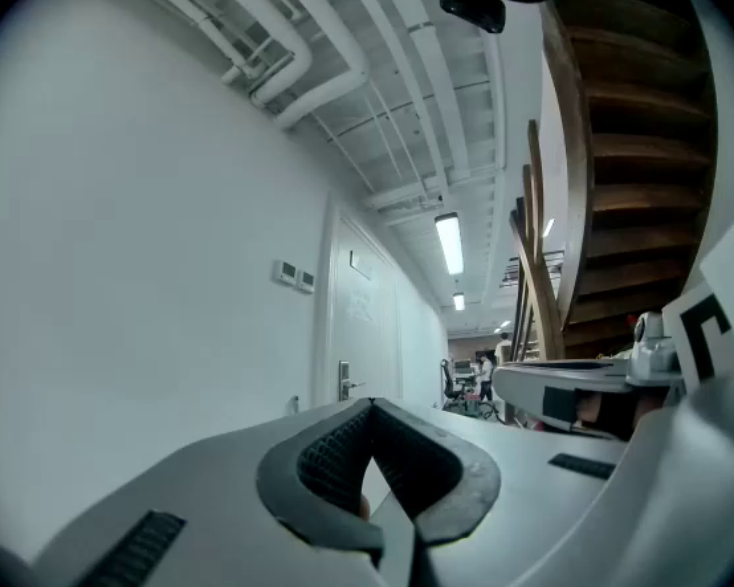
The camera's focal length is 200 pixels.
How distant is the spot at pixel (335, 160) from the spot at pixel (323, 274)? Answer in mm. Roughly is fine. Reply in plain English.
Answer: The Euclidean distance from the spot at pixel (323, 274) to the spot at pixel (335, 160) measures 925 millimetres.
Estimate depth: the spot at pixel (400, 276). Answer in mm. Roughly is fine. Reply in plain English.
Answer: Along the camera's viewing axis, the spot at pixel (400, 276) is 2315 millimetres out.
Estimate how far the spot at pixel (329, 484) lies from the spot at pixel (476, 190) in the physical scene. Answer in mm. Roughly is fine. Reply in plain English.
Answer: Going straight from the spot at pixel (476, 190) to the spot at pixel (329, 484) covers 2256 millimetres.
